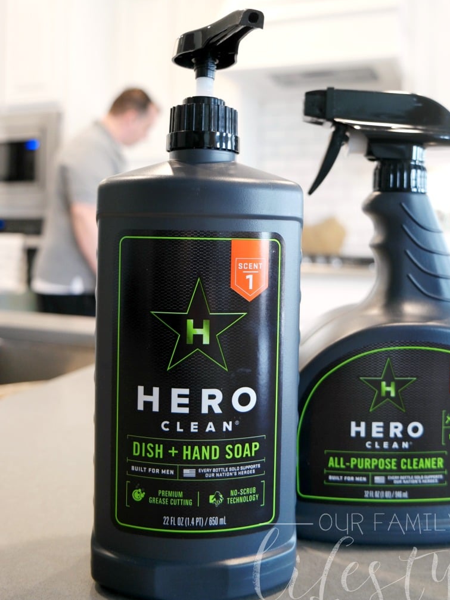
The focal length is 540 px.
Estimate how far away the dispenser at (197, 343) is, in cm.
26.7
